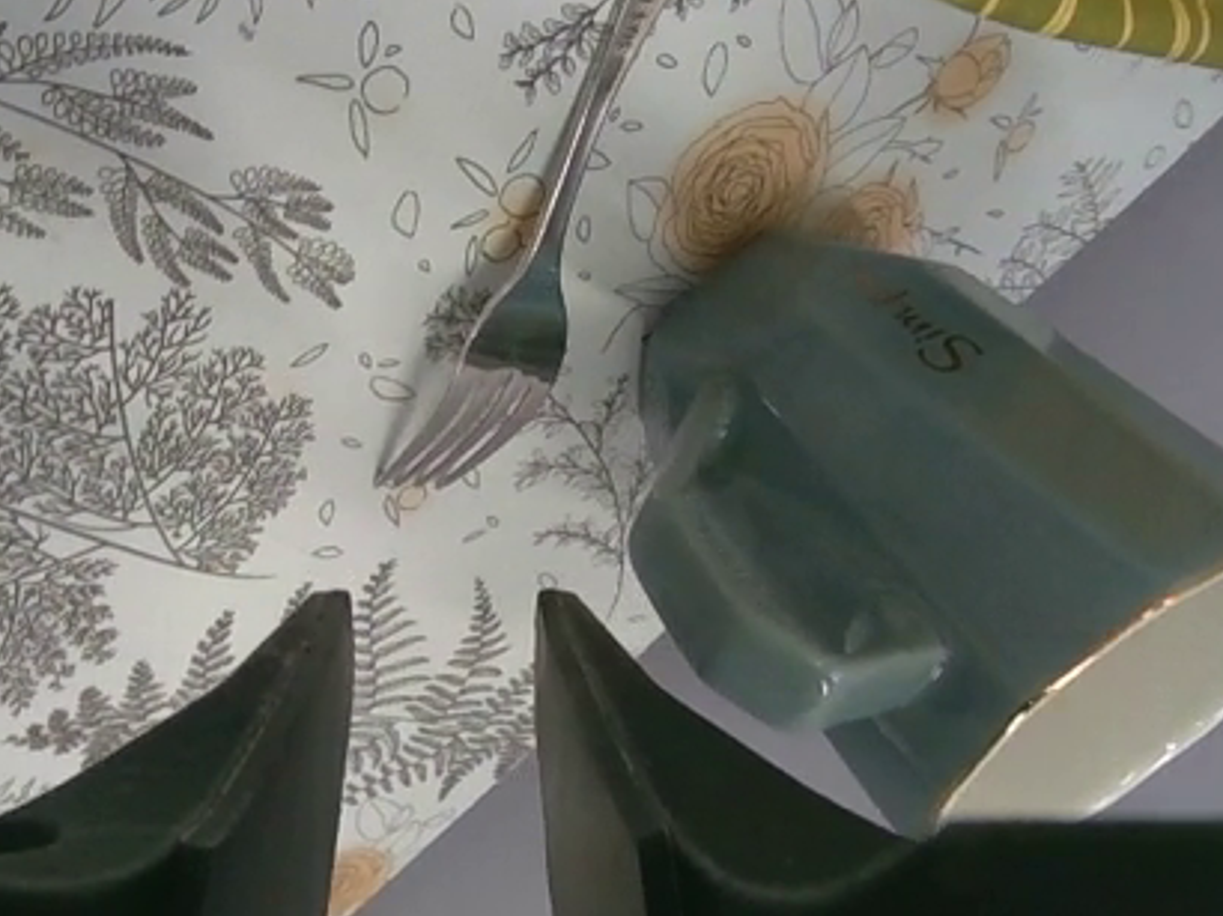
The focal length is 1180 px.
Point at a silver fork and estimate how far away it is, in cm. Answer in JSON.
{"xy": [520, 338], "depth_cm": 22.6}
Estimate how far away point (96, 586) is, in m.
0.230
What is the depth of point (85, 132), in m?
0.169
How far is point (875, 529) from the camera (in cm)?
18.8
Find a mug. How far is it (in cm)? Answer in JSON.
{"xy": [923, 538], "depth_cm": 18.2}
